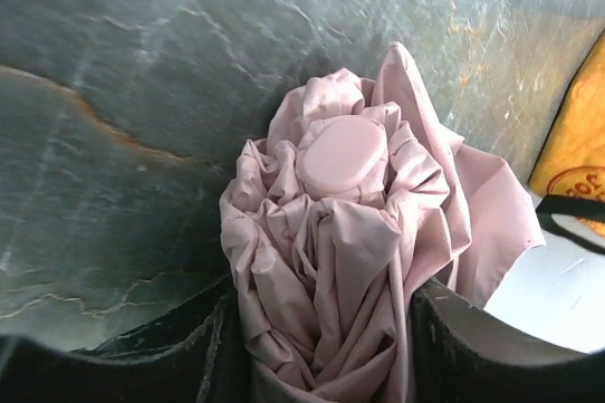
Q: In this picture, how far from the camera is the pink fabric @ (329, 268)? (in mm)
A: 106
